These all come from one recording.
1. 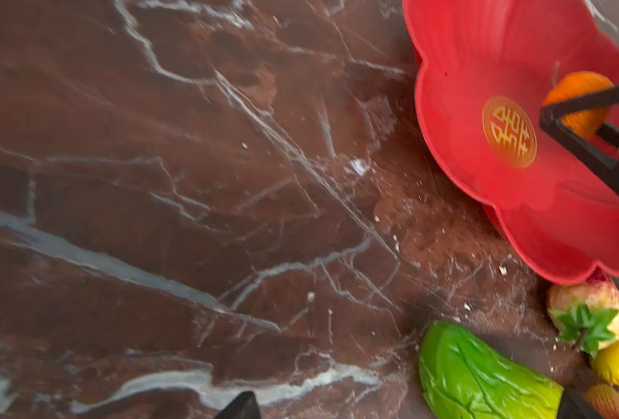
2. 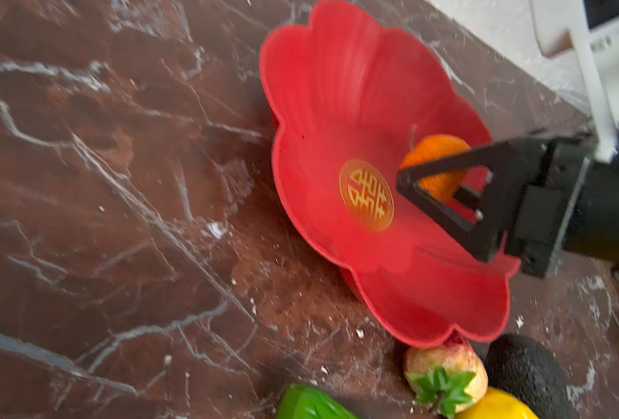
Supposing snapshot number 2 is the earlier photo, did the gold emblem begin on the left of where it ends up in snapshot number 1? yes
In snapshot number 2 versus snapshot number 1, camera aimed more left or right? right
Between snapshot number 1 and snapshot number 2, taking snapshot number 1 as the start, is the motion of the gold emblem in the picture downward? yes
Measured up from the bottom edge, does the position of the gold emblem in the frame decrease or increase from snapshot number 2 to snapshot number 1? increase
